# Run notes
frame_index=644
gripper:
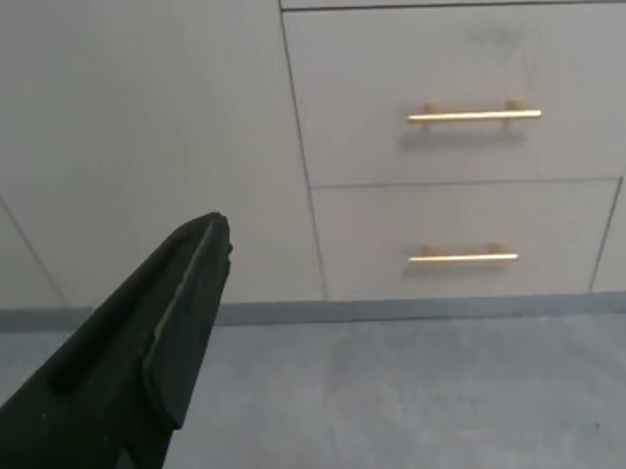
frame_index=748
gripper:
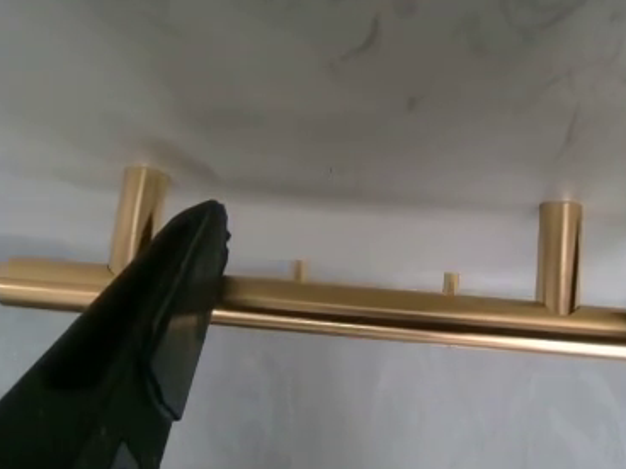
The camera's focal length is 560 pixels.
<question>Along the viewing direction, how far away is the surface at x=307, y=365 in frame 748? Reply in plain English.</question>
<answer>52.4 centimeters.</answer>
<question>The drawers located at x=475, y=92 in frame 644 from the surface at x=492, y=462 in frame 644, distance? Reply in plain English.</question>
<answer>I'd say 48.1 centimeters.</answer>
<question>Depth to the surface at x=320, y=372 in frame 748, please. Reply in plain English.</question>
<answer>About 52.1 centimeters from the camera.</answer>
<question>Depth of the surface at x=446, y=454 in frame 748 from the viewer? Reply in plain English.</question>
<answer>It's roughly 49.0 centimeters from the lens.</answer>
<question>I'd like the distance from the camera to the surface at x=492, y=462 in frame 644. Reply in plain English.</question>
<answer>Estimated at 70.6 centimeters.</answer>
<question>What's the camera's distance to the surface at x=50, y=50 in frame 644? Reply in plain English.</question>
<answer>63.8 centimeters or so.</answer>
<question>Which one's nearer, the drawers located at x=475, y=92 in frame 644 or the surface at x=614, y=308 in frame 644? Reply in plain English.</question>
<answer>Going with the drawers located at x=475, y=92 in frame 644.</answer>
